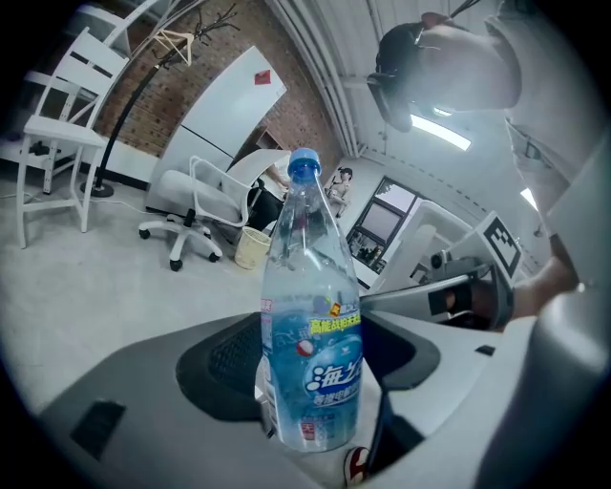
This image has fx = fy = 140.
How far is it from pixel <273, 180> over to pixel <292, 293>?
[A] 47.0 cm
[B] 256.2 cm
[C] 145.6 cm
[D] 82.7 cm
C

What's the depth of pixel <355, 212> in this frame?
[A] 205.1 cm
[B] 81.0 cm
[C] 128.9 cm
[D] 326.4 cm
D

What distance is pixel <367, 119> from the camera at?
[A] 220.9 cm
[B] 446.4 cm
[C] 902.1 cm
A

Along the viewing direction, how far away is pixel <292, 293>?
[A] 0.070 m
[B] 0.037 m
A

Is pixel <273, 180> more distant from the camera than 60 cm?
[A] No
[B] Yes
B

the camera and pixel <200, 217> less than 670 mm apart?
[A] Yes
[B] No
B

